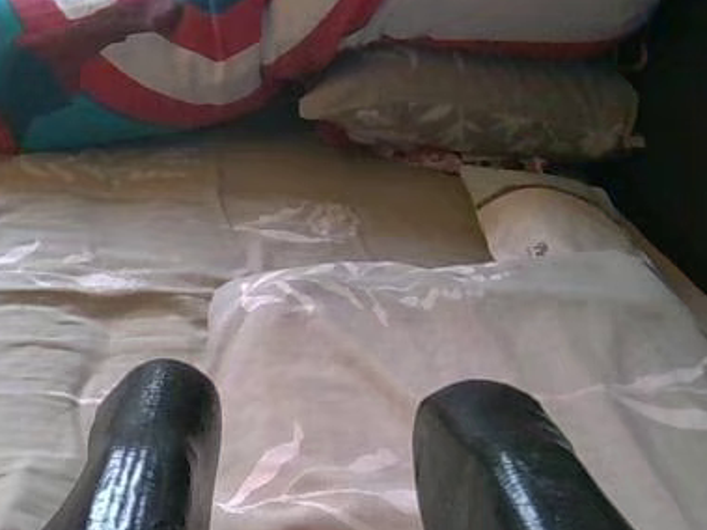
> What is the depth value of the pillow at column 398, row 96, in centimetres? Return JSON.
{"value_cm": 83.7}
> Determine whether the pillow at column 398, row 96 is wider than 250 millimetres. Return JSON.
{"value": false}
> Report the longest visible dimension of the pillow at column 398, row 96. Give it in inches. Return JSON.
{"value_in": 15.5}
